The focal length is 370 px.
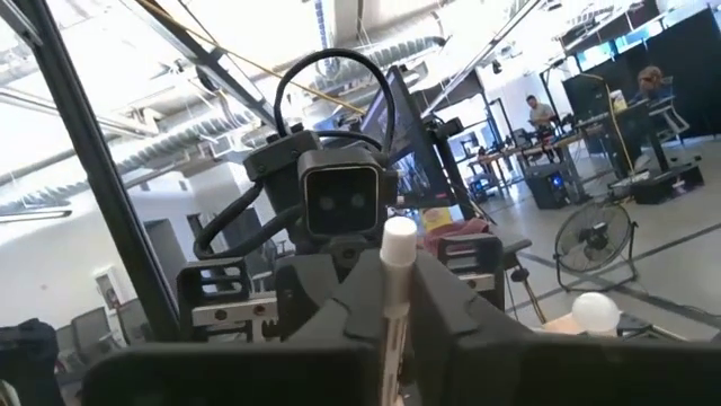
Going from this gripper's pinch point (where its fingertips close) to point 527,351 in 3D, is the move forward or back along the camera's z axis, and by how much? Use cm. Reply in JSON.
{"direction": "back", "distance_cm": 6.7}

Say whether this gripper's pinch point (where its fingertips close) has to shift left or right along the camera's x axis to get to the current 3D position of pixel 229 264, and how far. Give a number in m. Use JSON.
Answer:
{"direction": "left", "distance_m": 0.077}

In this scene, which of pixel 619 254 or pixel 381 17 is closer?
pixel 619 254

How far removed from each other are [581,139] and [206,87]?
453.5 centimetres

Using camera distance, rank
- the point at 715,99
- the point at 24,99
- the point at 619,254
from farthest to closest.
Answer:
the point at 715,99 > the point at 24,99 > the point at 619,254

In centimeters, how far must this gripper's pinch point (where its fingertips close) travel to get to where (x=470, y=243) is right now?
12.1

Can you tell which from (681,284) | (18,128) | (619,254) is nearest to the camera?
(681,284)

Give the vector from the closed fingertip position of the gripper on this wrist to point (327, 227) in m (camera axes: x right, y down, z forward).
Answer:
(-0.029, -0.005, 0.113)

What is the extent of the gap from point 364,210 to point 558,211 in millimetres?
4969

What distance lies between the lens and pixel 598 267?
2.50m

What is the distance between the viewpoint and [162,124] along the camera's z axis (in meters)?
4.36

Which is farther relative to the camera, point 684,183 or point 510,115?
point 510,115

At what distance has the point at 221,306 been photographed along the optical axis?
0.628 ft

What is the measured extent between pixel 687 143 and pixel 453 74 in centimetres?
296.4

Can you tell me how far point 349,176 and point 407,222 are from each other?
4.73 inches

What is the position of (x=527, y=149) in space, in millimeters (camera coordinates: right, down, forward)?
(2321, -758, 4951)

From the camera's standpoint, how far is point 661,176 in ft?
11.80

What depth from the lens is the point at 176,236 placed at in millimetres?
5138

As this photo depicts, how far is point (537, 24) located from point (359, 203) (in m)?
5.90

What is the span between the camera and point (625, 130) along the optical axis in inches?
158.88

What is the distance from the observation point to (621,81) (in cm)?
424.9

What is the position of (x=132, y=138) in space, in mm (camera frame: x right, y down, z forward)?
(-2654, -789, 4275)

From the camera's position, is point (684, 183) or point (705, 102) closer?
point (684, 183)

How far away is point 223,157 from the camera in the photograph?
5.35m

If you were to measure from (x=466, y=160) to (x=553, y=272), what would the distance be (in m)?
2.59

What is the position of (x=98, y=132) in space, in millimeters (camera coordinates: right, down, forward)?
(-407, -114, 569)

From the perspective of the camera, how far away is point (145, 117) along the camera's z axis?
13.871ft
